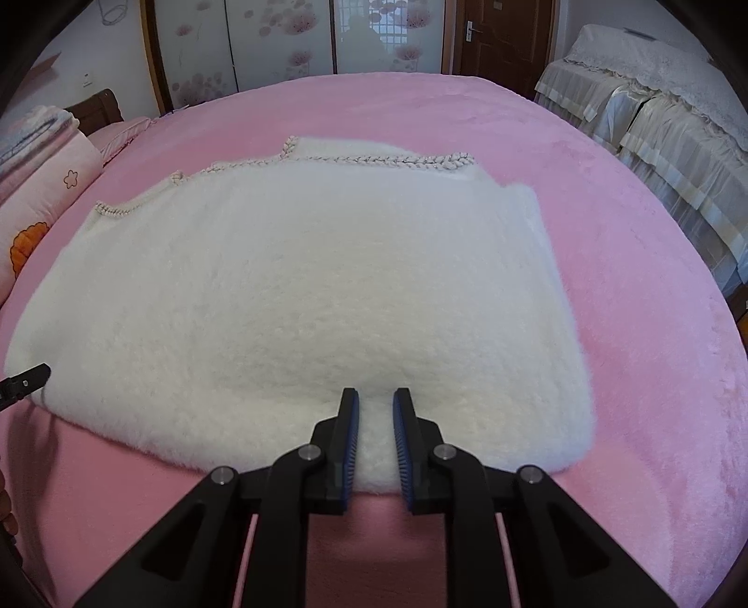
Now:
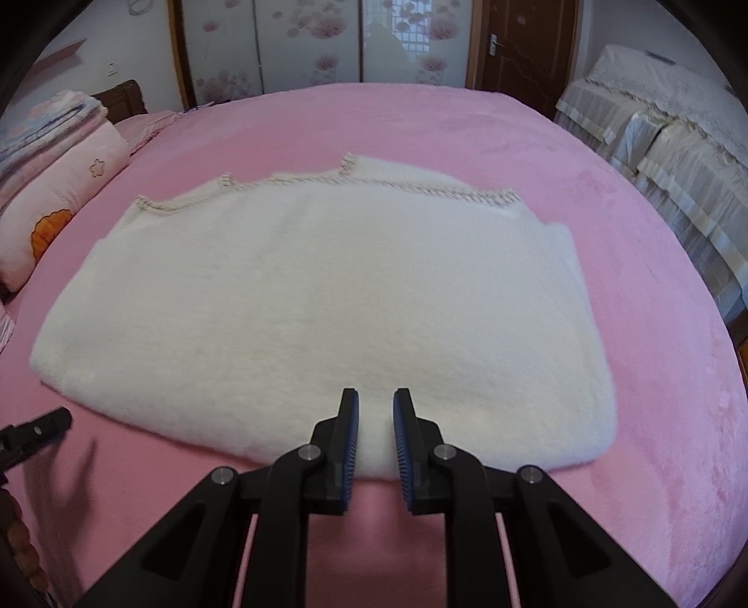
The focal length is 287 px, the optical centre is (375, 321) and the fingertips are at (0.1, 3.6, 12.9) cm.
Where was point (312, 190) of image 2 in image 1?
[242, 175]
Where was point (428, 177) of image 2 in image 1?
[372, 149]
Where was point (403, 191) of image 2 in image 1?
[338, 164]
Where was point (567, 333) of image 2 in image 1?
[525, 303]
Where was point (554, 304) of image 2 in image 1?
[508, 269]
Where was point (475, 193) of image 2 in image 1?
[421, 160]
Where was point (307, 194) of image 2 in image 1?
[238, 180]
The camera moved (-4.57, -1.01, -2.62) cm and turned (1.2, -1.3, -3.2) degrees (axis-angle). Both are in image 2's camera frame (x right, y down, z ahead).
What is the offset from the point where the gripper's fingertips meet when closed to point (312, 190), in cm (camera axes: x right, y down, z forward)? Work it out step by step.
In image 1: (242, 175)
Lens distortion: too large to triangulate
Estimated depth ≈ 26.5 cm
Right of the camera ≈ -6.4 cm
Down from the camera ≈ -13.3 cm
From the fingertips = (right, down, depth) - fingertips = (-6.4, -13.3, 26.5) - (0.1, 3.6, 12.9) = (-6.5, -16.9, 13.6) cm
Between the fingers? no
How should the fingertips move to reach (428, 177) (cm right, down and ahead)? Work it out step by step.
In image 1: (372, 149)
Lens distortion: too large to triangulate
Estimated depth ≈ 29.7 cm
Right of the camera ≈ 6.2 cm
Down from the camera ≈ -16.6 cm
From the fingertips = (right, down, depth) - fingertips = (6.2, -16.6, 29.7) - (0.1, 3.6, 12.9) = (6.1, -20.2, 16.8) cm
Between the fingers? no
